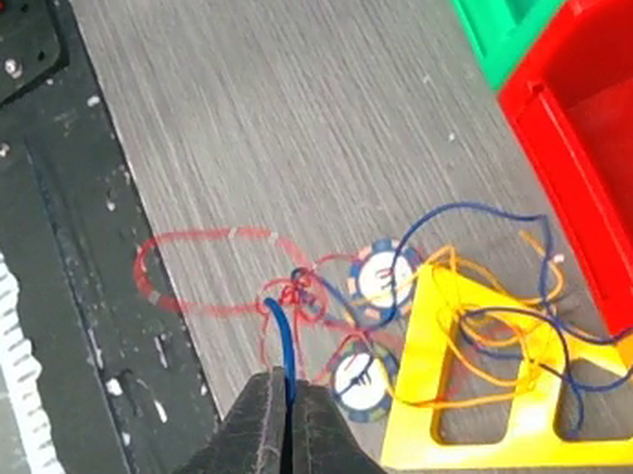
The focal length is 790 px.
teleop here, will the blue poker chip at pixel x=366, y=365 fit between the pads at 0.05 m open? True or false? true
i need the depth for the blue poker chip at pixel x=366, y=365 0.391 m
